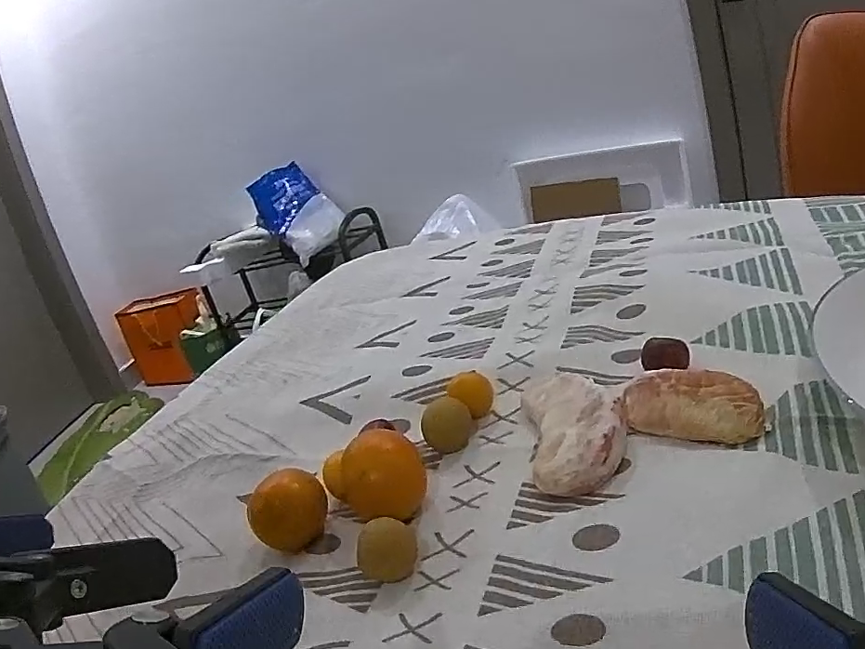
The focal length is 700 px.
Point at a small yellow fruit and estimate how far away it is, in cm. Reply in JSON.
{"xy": [385, 544], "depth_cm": 27.2}
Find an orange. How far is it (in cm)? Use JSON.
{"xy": [286, 507], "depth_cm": 29.8}
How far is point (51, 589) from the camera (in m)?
0.151
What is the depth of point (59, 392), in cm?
240.7
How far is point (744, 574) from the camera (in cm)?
23.5
